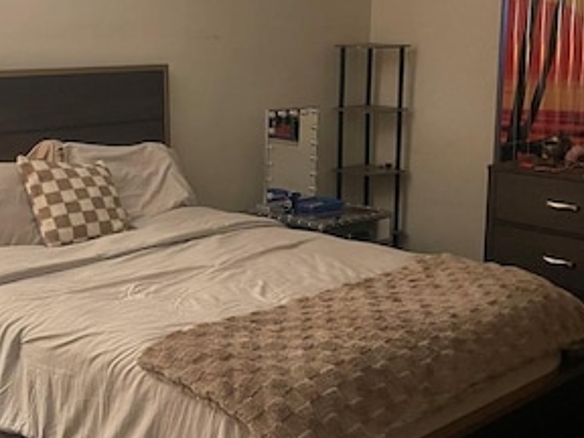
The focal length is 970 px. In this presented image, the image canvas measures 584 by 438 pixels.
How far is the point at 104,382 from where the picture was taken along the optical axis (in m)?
2.43

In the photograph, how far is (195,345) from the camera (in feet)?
7.99

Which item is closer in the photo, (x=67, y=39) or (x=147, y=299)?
(x=147, y=299)

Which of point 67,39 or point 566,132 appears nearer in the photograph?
point 67,39

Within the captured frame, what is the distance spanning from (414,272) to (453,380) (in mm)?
696

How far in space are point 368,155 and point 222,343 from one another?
3.15 metres

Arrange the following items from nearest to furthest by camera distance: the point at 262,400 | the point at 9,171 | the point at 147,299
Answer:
the point at 262,400
the point at 147,299
the point at 9,171

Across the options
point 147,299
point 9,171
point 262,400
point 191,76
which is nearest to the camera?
point 262,400

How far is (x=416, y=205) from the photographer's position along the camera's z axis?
5318mm

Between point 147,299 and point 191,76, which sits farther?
point 191,76

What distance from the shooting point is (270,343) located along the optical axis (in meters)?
2.49

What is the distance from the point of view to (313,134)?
4935mm

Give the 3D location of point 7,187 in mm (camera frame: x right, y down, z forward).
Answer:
(-1027, -113, 3428)

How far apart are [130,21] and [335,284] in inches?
67.2

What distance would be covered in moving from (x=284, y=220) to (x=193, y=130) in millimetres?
603

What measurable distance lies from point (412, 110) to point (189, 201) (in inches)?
65.9

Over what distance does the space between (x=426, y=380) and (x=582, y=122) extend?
2.51 metres

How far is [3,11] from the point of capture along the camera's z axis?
3.70m

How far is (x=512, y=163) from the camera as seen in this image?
466cm

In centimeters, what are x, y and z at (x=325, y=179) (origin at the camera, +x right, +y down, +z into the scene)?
(18, -21, 524)

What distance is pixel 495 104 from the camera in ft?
16.0

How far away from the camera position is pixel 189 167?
14.9 ft

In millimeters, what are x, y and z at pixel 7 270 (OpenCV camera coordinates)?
(-895, 163, 2997)
